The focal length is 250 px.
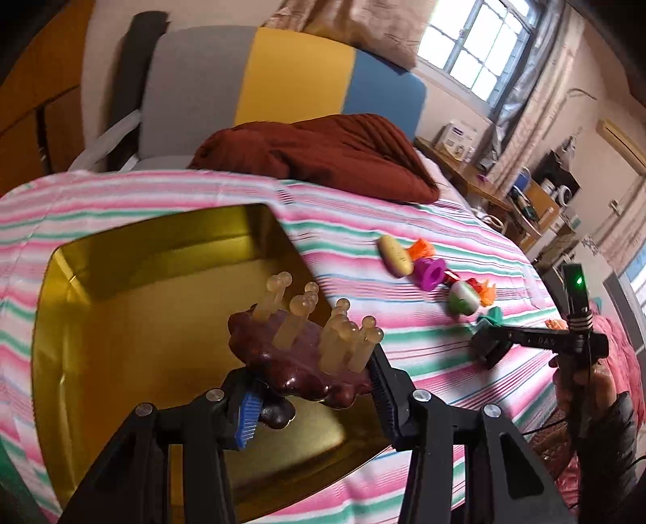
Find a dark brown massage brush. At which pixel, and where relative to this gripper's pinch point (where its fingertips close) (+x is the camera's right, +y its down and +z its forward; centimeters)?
(298,355), offset (-0.6, -0.9, -4.8)

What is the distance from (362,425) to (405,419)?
0.520ft

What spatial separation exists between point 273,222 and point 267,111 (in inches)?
27.86

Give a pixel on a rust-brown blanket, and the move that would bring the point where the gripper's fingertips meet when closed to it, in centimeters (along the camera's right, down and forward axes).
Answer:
(323,148), offset (1.2, -29.6, 30.9)

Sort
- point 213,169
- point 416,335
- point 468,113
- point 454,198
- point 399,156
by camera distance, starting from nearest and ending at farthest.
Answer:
1. point 416,335
2. point 213,169
3. point 399,156
4. point 454,198
5. point 468,113

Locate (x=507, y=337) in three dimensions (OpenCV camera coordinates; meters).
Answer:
(0.233, 0.069, 0.233)

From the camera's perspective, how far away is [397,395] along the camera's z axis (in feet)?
0.238

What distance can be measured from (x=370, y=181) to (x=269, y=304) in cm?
42.2

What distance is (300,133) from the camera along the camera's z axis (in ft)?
1.686

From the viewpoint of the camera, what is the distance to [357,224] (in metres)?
0.394

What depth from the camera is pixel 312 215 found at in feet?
1.213

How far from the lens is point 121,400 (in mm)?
146

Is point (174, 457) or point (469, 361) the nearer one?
point (174, 457)

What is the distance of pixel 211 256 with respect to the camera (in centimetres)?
26.8

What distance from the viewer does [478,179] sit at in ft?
3.387

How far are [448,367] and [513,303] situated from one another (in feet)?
1.083

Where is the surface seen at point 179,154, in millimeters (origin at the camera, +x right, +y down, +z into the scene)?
(-515, -471, 731)

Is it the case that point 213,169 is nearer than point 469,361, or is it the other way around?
point 469,361

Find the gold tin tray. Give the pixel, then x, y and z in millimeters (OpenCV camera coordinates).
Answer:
(133, 330), at (-177, 47, 188)

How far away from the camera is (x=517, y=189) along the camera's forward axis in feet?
4.421
